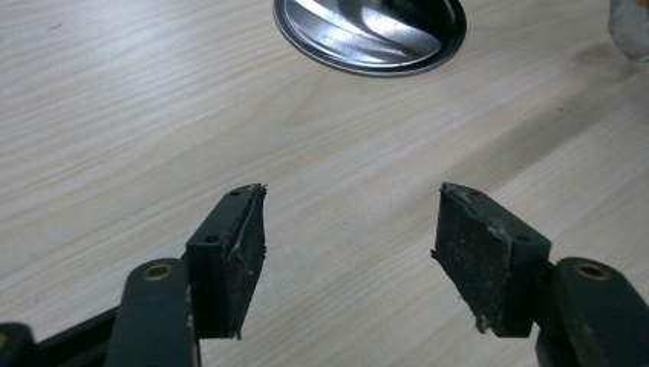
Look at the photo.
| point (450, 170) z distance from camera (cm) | 19.8 |
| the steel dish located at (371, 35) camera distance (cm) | 24.5 |
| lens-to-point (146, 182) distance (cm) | 17.5 |
